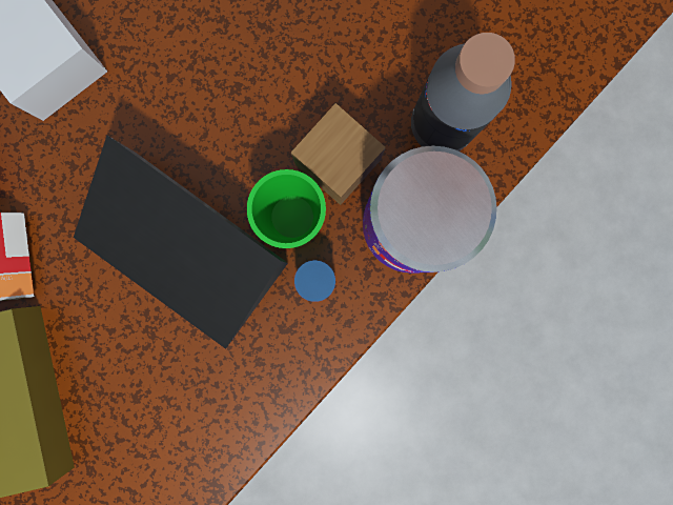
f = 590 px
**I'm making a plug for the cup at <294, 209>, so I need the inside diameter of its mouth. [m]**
0.046

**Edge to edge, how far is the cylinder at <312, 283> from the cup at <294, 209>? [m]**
0.013

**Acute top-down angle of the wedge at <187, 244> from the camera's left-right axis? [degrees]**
36

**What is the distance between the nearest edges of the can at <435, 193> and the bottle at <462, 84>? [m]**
0.020

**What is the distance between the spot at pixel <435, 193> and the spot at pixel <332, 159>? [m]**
0.093

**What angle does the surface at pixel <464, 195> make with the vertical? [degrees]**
90

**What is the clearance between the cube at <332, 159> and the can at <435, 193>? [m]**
0.013

